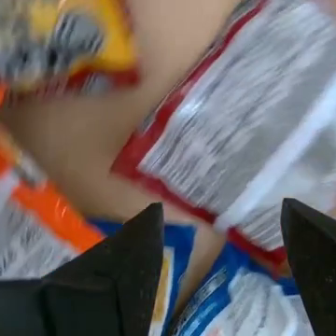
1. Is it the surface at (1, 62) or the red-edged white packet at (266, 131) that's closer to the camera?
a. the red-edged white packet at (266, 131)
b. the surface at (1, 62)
b. the surface at (1, 62)
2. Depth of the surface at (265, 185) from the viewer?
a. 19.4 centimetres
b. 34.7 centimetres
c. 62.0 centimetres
a. 19.4 centimetres
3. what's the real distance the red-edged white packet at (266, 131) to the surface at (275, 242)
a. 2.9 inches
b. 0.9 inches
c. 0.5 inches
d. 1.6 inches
a. 2.9 inches
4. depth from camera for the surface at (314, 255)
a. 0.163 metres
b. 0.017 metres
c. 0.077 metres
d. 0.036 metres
c. 0.077 metres
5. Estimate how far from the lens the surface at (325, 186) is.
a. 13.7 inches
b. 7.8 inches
b. 7.8 inches
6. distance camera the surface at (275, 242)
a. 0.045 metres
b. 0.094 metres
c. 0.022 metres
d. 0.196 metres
d. 0.196 metres
